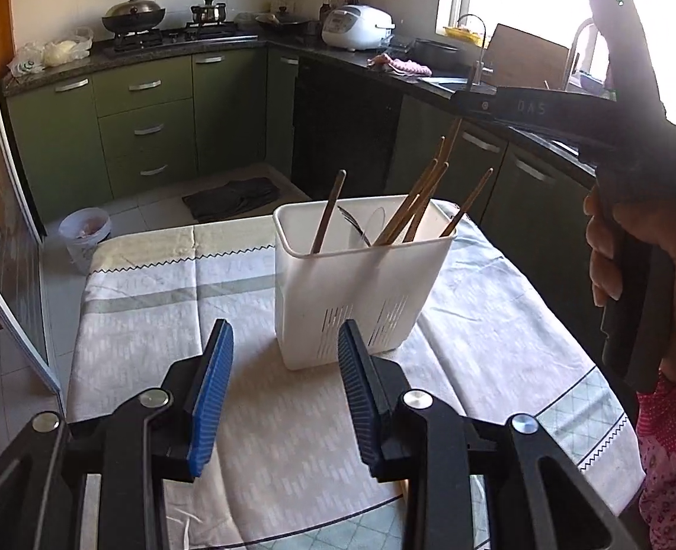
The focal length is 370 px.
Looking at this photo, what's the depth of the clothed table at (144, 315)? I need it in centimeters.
37.0
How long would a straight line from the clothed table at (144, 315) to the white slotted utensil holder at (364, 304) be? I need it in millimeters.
249
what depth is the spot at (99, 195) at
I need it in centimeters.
145.9
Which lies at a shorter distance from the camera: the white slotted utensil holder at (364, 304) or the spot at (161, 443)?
spot at (161, 443)
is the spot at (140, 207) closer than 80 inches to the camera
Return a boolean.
true
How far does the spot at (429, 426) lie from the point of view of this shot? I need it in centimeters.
7.4
